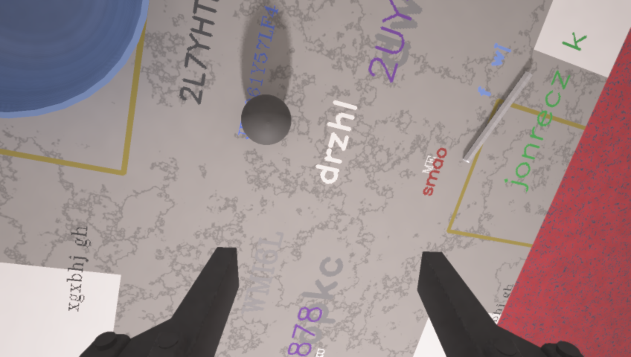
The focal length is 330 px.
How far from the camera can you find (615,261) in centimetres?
164.0

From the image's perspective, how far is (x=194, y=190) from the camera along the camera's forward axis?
23.7 centimetres

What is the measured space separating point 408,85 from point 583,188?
64.91 inches

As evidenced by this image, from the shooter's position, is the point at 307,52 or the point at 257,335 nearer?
the point at 307,52

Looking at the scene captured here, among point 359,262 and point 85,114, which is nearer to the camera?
point 85,114

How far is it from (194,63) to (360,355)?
0.940ft

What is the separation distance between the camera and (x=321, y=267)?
277 millimetres

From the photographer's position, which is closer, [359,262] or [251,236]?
[251,236]

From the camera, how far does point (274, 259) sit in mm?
266

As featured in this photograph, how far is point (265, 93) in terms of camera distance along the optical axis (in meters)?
0.23

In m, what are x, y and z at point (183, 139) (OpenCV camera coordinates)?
(-0.090, -0.026, 0.226)

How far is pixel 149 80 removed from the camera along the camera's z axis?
0.694 ft

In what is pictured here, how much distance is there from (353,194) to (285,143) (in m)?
0.07

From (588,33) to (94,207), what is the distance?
39.5cm

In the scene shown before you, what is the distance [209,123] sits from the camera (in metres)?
0.23

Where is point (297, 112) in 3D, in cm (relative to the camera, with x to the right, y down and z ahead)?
(-1.3, -4.7, 23.6)

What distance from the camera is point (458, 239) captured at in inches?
11.74
